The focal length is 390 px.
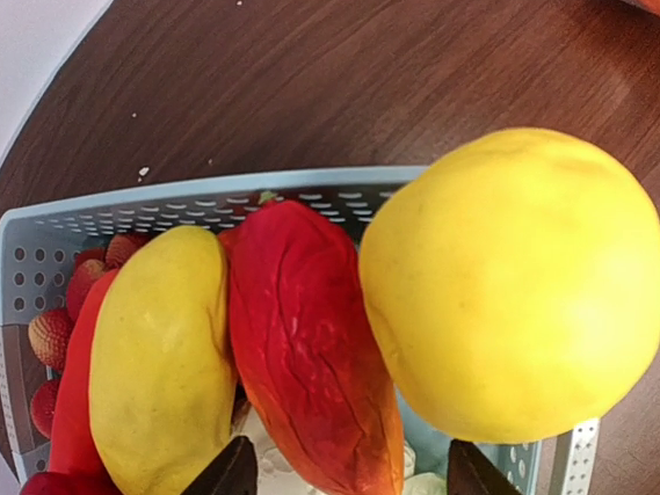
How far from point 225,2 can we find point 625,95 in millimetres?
280

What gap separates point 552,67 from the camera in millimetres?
191

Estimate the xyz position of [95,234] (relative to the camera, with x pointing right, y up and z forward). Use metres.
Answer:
(-0.148, 0.009, 0.217)

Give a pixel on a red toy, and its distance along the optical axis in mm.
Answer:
(309, 361), 103 mm

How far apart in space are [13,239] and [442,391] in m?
0.231

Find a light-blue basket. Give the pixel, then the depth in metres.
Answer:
(36, 245), 0.190 metres

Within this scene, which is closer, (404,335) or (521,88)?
(404,335)

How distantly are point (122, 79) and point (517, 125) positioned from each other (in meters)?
0.283

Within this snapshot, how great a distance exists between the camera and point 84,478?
127 mm

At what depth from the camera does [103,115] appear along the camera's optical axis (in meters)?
0.261

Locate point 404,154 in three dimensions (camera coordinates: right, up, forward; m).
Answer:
(0.040, 0.051, 0.208)

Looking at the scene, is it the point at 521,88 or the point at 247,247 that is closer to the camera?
the point at 247,247

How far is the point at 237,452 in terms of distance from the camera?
8.1cm

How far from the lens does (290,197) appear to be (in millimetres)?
142

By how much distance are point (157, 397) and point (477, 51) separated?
0.773 ft

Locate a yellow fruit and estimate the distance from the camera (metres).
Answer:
[513,278], 0.059 metres

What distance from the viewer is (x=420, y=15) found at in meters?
0.211

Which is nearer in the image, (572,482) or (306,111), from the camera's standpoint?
(572,482)

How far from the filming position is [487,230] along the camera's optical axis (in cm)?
6.3

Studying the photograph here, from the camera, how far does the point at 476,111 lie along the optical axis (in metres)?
0.200
